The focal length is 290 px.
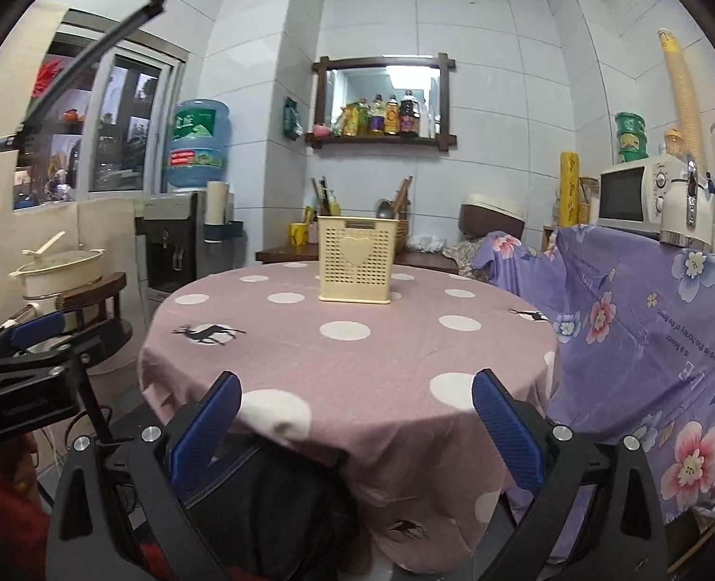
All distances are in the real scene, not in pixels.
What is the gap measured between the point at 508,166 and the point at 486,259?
2.300ft

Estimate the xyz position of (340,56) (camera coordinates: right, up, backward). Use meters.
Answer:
(-0.093, 1.331, -1.243)

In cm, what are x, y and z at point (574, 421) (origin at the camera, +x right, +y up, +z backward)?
(57.3, -34.5, -54.3)

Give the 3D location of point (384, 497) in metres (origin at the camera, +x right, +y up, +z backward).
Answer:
(0.028, -0.219, -0.249)

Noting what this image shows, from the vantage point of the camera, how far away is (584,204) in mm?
945

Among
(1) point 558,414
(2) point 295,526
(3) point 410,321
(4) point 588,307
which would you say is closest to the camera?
(2) point 295,526

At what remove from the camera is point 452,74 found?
3.734 feet

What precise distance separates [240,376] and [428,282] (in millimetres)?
547

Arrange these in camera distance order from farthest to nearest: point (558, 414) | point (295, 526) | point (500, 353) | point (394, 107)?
point (394, 107) > point (558, 414) > point (500, 353) > point (295, 526)

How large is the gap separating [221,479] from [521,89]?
1.799 meters

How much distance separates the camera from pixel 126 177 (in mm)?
890

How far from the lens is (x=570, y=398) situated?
62.4 centimetres

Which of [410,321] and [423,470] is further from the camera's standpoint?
[410,321]

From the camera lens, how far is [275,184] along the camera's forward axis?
1193 mm

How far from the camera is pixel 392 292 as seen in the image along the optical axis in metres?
0.615

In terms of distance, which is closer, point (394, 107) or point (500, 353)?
point (500, 353)

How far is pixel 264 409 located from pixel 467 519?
0.292m

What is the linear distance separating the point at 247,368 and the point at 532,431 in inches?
10.78

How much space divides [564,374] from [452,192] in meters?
0.974

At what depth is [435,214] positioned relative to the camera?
135.9 cm

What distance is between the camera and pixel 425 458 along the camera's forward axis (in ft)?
0.753

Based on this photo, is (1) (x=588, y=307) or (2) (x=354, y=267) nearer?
(2) (x=354, y=267)

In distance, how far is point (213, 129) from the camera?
93.6 cm
